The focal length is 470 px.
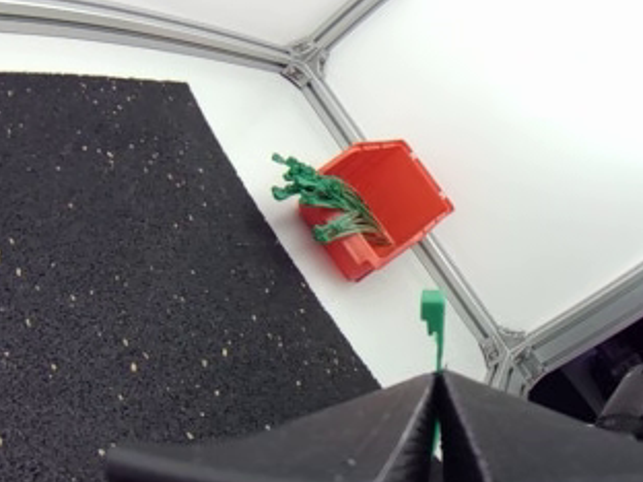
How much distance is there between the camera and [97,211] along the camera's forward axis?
0.373 m

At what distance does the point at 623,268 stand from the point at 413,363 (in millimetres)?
427

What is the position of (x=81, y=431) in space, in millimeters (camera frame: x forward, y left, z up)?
(258, 163, -117)

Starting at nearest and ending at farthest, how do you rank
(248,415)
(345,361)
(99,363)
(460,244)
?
(99,363), (248,415), (345,361), (460,244)

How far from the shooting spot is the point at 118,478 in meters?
0.042

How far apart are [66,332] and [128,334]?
52 millimetres

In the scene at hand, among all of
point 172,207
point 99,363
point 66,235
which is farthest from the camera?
point 172,207

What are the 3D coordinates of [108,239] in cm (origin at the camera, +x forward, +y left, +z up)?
(36.5, 18.1, 0.2)

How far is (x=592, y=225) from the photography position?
0.709m

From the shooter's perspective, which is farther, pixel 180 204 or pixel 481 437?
pixel 180 204

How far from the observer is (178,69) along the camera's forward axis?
614 mm

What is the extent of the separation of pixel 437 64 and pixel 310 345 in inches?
22.74

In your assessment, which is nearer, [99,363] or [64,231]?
[99,363]

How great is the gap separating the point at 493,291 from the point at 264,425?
0.584 metres

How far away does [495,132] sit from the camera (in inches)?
30.15

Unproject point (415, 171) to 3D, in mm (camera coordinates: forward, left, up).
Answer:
(723, -146, 110)

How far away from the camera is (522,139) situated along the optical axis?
744mm

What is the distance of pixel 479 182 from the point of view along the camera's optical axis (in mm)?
796

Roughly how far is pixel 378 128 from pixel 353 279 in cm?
37.1

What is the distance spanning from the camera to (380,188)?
752 mm

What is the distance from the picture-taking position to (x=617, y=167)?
2.196 ft

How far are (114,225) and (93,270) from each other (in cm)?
5.4
